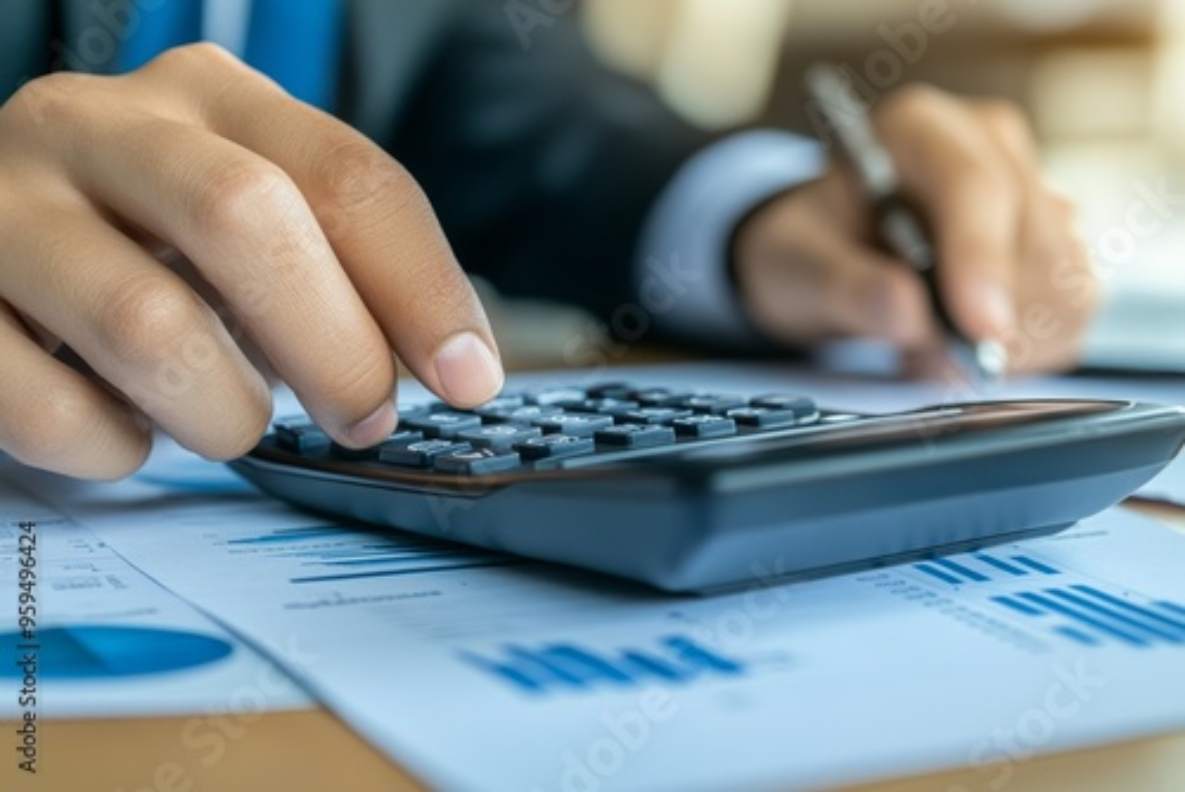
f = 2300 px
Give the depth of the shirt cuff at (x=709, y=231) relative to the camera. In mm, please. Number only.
766
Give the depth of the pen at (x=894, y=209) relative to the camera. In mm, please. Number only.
691
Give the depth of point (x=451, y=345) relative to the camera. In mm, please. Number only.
476
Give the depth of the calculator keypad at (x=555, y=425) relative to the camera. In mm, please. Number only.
472
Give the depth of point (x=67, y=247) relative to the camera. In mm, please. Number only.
488
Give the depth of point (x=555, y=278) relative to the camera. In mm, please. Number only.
819
